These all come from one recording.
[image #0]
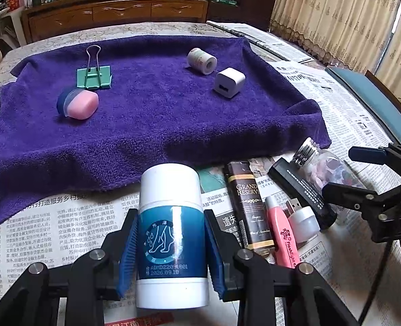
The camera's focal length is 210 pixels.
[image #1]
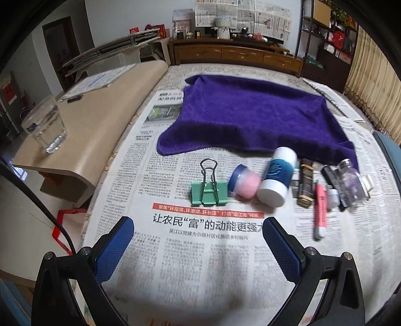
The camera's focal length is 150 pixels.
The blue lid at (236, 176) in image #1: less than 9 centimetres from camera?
No.

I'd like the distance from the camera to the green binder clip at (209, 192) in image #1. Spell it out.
Seventeen centimetres.

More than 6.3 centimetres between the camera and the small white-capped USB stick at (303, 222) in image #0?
Yes.

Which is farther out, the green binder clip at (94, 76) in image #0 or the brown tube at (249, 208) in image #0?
The green binder clip.

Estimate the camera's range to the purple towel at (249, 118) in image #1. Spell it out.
Twenty-six centimetres.

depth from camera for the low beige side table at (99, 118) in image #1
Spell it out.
Twenty-three centimetres.

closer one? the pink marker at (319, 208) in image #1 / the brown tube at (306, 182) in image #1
The pink marker.

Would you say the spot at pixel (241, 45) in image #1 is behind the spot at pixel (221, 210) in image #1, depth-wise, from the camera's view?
Yes.

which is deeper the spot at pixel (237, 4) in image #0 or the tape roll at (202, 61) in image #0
The spot at pixel (237, 4) in image #0.

